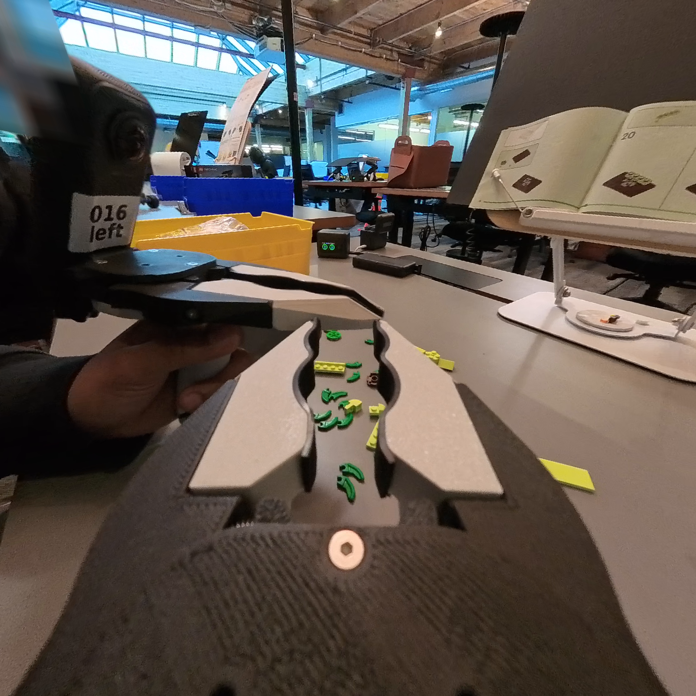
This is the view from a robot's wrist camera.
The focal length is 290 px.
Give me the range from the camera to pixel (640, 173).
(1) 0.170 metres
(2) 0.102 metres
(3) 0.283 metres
(3) 0.283 metres
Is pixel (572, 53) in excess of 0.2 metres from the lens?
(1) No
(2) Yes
(2) Yes
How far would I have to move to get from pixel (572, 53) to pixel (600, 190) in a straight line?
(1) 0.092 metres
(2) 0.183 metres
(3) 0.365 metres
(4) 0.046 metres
(2) 0.183 metres
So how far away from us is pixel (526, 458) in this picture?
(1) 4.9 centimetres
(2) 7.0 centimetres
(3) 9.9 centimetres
(2) 7.0 centimetres
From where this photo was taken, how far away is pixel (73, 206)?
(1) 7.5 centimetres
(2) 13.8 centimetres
(2) 13.8 centimetres
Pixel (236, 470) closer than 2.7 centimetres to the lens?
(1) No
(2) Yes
(1) No
